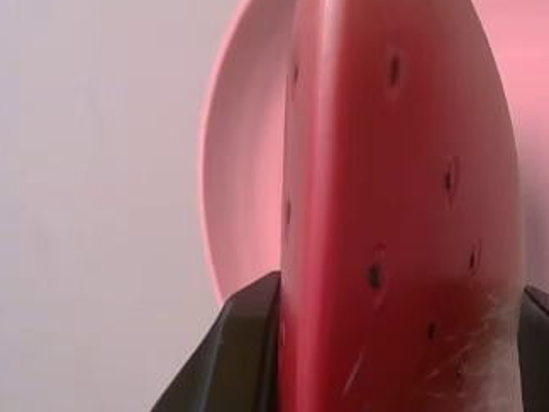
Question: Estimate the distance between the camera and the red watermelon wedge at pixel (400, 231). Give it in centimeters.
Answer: Roughly 8.3 centimeters

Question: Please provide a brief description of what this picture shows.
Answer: The picture shows a close view of a red object resembling a watermelon slice between dark gripper fingers, with a rounded pink item and a pale surface behind it.

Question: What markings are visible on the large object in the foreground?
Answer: Small dark seed-like spots

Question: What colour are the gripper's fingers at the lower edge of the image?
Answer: Black

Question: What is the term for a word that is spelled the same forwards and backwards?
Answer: A palindrome

